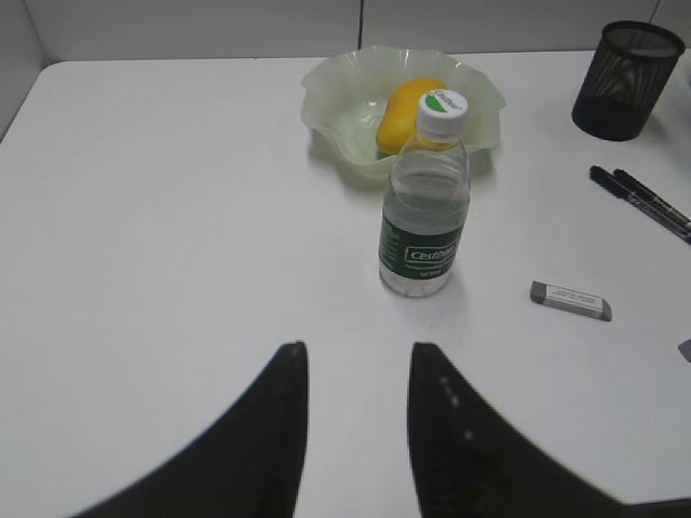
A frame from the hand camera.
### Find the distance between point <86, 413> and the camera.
Around 0.363 metres.

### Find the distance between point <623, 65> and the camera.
Around 0.537 metres.

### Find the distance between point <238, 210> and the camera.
Around 0.499 metres.

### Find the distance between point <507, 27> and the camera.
Around 0.700 metres.

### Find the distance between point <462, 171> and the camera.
Around 0.358 metres.

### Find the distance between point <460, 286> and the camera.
Around 0.445 metres.

